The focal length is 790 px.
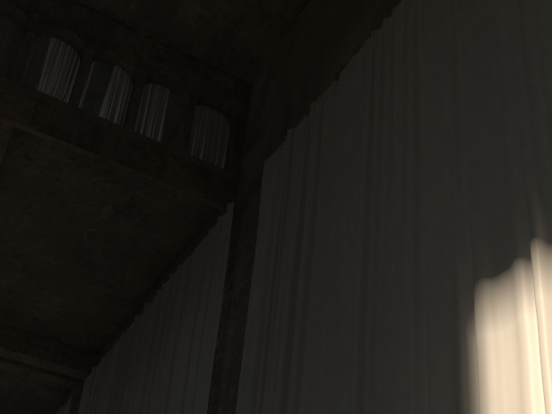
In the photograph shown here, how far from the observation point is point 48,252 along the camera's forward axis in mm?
14748

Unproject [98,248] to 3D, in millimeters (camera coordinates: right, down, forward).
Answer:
(-3279, 767, 14521)

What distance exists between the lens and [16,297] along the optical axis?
53.0ft

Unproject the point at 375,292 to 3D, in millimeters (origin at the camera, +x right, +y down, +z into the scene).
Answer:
(904, 772, 7112)

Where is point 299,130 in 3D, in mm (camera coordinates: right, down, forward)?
(305, -971, 10537)

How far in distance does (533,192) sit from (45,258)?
11.3 m

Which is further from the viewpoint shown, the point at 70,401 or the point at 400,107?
the point at 70,401

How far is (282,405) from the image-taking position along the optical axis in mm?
7915

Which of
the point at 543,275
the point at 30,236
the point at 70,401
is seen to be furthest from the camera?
the point at 70,401

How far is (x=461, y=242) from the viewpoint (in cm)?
619

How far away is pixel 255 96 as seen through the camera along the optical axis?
13.6m

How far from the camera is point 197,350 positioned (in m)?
10.9

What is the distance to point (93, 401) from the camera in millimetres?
15954

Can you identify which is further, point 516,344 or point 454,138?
point 454,138

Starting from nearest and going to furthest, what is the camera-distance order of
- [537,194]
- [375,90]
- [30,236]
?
[537,194] → [375,90] → [30,236]

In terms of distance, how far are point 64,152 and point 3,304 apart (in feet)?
17.8

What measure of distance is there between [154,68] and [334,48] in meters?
3.48

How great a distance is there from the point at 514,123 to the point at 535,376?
7.09 feet

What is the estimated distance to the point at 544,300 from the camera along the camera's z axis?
197 inches

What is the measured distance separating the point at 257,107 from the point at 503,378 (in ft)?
28.8

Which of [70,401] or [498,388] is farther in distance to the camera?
[70,401]

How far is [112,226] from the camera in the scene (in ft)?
45.7

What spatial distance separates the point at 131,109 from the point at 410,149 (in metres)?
6.11
